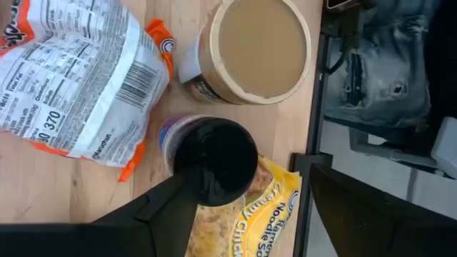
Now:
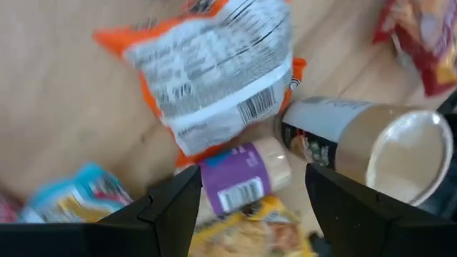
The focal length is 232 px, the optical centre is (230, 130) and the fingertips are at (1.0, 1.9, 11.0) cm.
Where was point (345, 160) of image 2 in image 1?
[214, 83]
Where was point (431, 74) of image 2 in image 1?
out of view
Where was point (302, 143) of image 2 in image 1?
[196, 91]
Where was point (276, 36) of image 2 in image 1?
[98, 15]
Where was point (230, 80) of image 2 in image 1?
[90, 81]
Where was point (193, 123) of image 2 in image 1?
[97, 140]
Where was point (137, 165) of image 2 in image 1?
[88, 207]
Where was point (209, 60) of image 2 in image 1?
[54, 77]
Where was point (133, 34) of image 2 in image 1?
out of view
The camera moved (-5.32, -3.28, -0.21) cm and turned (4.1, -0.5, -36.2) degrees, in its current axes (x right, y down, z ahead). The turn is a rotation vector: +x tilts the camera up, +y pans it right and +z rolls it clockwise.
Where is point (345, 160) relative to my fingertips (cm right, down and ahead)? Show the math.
Match in image 1: (214, 83)
Lens distortion: small
Corrected for the turn = (214, 83) rotated by (-4.1, 0.5, 36.2) degrees = (242, 99)
Disparity in x = 242 − 345 = -103 px
Pixels from centre = 242 − 230 = 12 px
Depth = (focal length × move right − pixels from centre × move ahead) / disparity = (232 × (-5.32) − 12 × (-0.21)) / (-103) = (-1234.24 − (-2.52)) / (-103) = -1231.72 / (-103) = 12.0 cm
Right of the camera = (x − centre x) × depth / focal length = (345 − 230) × 12.0 / 232 = 5.9 cm
Down from the camera = (y − centre y) × depth / focal length = (160 − 130) × 12.0 / 232 = 1.6 cm
Offset = (right, down, depth) − fingertips = (5.9, 1.6, 12.0) − (1.0, 1.9, 11.0) = (4.9, -0.3, 1.0) cm
Would closing now pinch that exact spot? maybe
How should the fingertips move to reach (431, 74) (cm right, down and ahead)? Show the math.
Match in image 1: out of view, so can't triangulate
Depth by eye ≈ 20.8 cm
Right of the camera ≈ 18.3 cm
Down from the camera ≈ -5.1 cm
Offset = (right, down, depth) − fingertips = (18.3, -5.1, 20.8) − (1.0, 1.9, 11.0) = (17.3, -7.0, 9.8) cm
Would closing now pinch that exact spot? no
